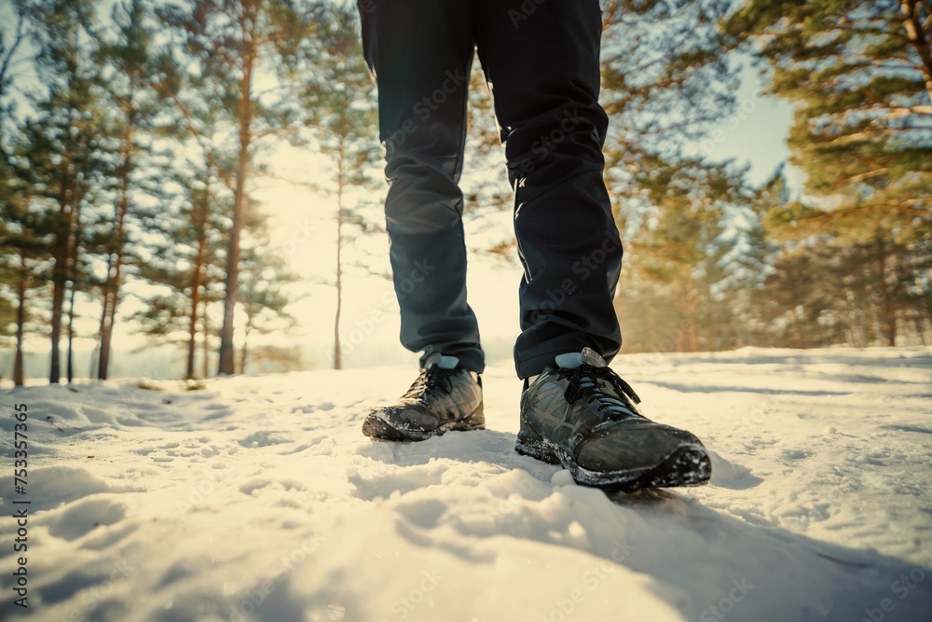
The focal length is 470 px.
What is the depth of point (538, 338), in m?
0.741
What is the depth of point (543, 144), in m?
0.777
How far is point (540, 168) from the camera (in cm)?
77.1
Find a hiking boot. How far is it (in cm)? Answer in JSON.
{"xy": [604, 430], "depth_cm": 56.3}
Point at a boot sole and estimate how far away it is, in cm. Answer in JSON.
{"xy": [632, 478], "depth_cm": 51.7}
